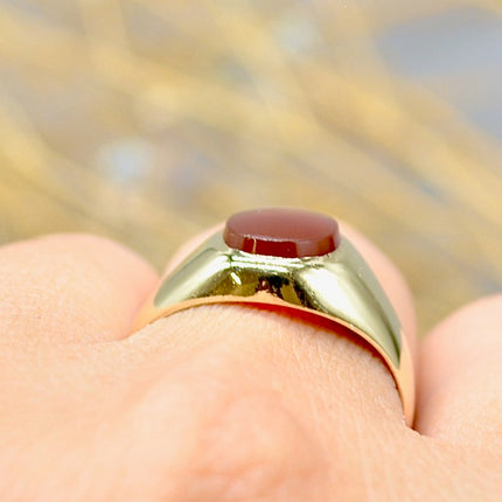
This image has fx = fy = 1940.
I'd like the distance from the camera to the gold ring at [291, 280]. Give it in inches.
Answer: 5.5
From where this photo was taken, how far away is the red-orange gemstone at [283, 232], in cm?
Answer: 14.5
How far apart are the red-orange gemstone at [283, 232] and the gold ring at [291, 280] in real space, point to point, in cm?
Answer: 0.5
